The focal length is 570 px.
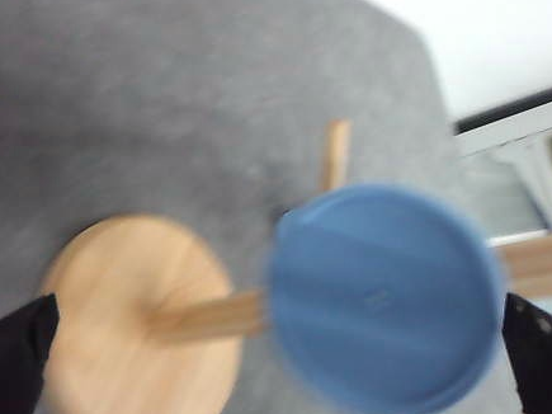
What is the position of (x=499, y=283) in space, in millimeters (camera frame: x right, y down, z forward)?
(49, 17, 128)

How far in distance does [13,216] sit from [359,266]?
25.5 cm

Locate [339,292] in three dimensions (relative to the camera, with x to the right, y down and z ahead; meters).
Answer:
(0.015, 0.021, 0.140)

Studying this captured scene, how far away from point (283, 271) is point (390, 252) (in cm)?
2.6

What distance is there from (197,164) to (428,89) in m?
0.577

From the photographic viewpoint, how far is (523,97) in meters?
1.455

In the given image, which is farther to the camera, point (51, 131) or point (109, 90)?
point (109, 90)

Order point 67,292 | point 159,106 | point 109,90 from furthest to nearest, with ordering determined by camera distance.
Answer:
1. point 159,106
2. point 109,90
3. point 67,292

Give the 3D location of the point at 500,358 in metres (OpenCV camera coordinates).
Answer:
(0.043, 0.029, 0.113)

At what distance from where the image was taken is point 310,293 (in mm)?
142

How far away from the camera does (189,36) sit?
48.8 cm

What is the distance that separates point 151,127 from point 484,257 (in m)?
0.338

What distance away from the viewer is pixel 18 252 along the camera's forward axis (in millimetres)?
328

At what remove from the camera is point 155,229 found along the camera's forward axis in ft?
1.285

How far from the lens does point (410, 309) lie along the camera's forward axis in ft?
0.442

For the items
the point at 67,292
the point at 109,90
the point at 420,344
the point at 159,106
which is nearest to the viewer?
the point at 420,344

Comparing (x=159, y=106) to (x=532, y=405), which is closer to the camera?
(x=532, y=405)

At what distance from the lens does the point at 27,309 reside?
11.4 cm

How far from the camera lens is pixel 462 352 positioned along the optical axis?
12.7cm

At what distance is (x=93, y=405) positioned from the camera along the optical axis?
1.074 ft

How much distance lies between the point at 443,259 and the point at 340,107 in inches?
21.79

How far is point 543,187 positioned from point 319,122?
1259mm

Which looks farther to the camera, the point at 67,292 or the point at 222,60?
the point at 222,60
